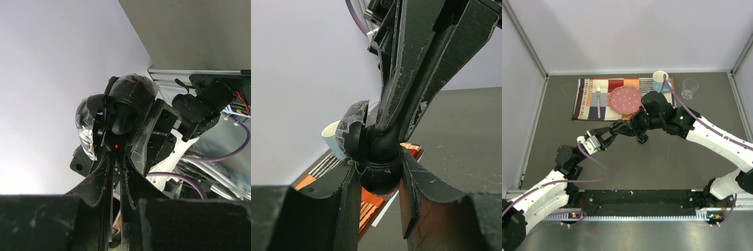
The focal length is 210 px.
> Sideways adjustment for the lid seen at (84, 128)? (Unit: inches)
Left by 0.6 inches
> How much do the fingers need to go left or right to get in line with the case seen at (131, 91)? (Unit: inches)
Right by 0.3 inches
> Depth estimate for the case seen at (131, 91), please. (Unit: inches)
Around 4.1 inches
